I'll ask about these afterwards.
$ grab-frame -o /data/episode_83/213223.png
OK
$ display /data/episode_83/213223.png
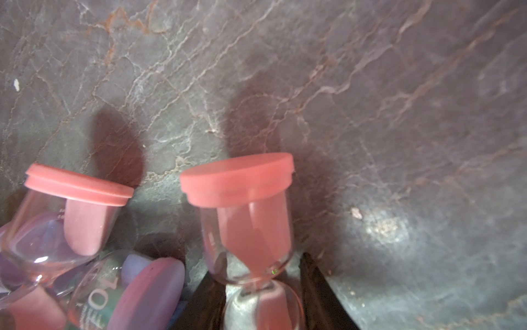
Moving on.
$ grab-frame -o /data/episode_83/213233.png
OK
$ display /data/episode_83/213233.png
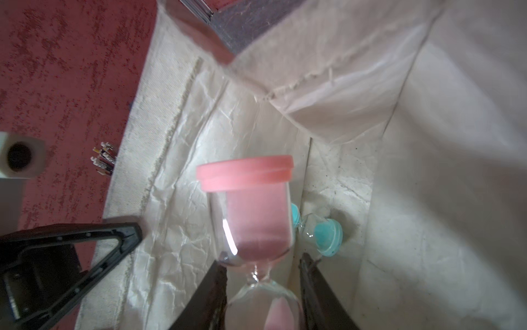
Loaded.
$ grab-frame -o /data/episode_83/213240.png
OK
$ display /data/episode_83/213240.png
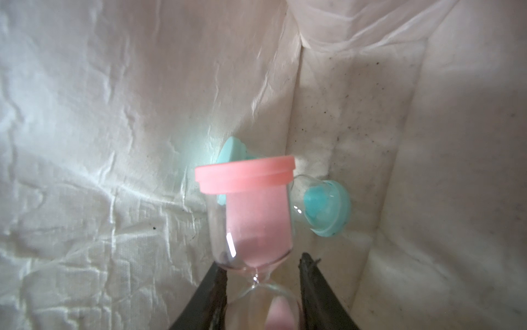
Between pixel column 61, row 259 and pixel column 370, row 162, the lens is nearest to pixel column 61, row 259.
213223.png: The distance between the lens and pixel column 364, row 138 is 3.2 in.
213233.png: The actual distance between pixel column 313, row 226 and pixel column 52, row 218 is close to 22.1 in.
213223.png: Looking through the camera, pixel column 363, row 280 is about 3.6 in away.
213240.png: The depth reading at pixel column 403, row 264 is 5.0 in.
